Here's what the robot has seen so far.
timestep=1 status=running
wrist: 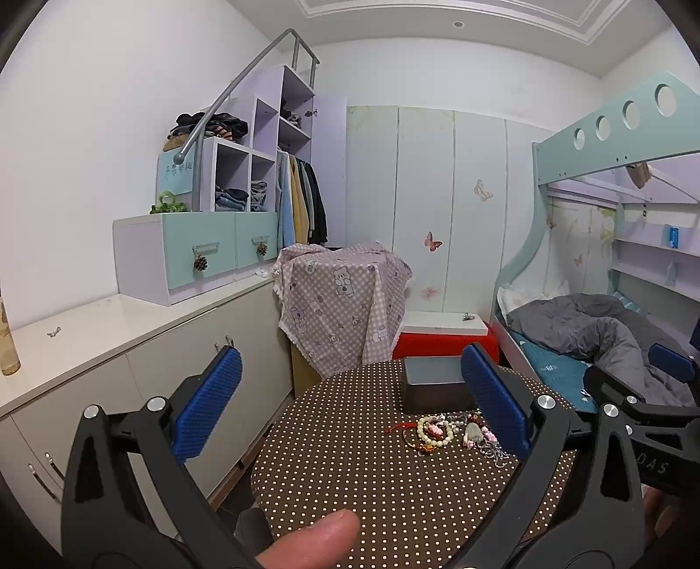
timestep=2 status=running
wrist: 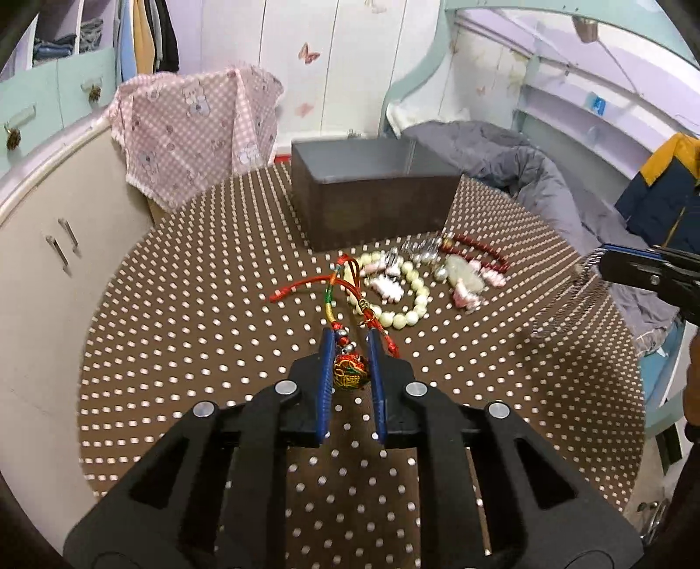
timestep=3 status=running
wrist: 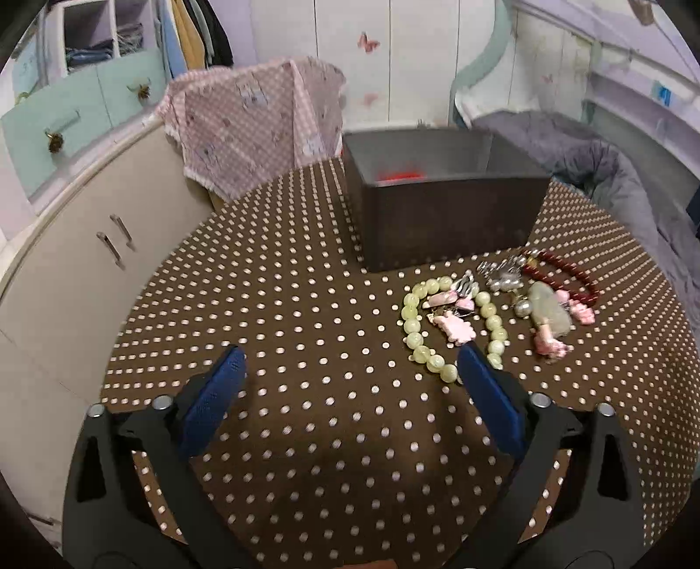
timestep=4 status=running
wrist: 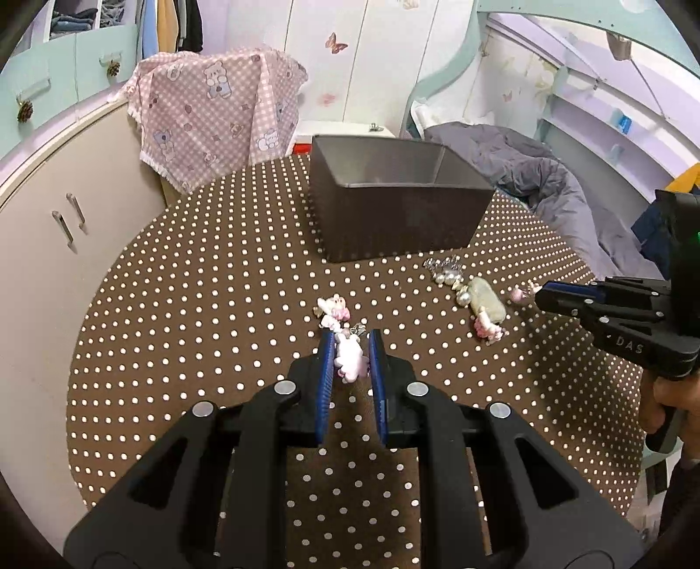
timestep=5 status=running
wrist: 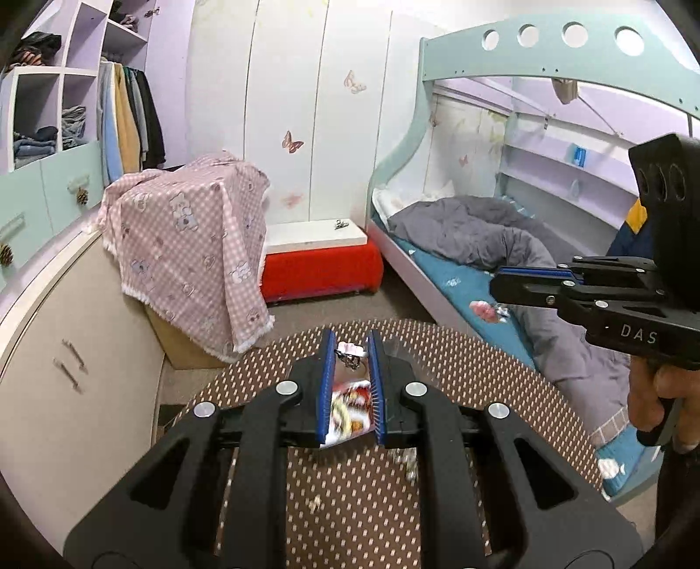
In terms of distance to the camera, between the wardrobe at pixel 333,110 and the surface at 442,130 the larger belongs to the surface at 442,130.
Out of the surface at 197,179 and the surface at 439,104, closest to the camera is the surface at 197,179.
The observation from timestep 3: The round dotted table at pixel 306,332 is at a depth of 0.15m.
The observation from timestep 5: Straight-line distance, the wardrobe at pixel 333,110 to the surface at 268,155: 0.45m.
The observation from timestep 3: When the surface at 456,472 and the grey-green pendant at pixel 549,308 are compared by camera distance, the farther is the grey-green pendant at pixel 549,308.
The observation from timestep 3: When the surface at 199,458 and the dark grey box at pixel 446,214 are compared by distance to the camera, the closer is the surface at 199,458.
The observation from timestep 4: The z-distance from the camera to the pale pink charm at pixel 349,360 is 0.12m.
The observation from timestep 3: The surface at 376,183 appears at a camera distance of 0.13m.
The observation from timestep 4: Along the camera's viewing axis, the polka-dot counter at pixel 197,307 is 0.16m out.
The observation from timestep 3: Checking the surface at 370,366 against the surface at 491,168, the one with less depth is the surface at 370,366.
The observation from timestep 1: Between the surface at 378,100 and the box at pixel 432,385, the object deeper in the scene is the surface at 378,100.
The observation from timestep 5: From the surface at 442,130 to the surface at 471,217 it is 0.68m.
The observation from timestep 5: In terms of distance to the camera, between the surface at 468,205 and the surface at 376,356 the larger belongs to the surface at 468,205.
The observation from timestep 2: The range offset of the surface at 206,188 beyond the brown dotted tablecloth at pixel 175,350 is 0.68m.
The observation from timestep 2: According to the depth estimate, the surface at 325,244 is 0.22m from the camera.
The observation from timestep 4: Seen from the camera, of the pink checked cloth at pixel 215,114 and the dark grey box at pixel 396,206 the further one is the pink checked cloth.
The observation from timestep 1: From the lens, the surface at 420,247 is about 1.79m away.
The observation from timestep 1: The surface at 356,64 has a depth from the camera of 1.62m.
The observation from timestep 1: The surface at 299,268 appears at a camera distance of 1.22m.
